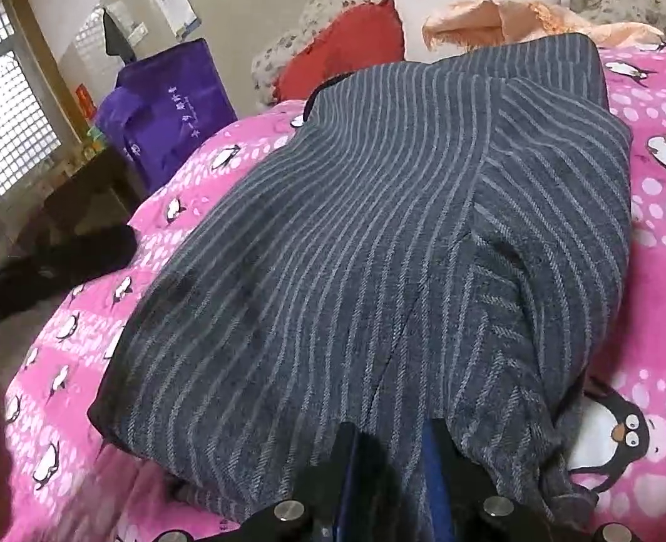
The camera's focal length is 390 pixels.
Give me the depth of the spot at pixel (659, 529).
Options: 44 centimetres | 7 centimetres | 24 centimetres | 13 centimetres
7 centimetres

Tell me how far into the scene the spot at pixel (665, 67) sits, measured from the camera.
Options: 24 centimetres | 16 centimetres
24 centimetres

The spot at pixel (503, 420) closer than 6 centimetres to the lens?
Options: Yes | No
No

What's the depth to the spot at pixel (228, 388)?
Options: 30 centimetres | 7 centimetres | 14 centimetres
14 centimetres

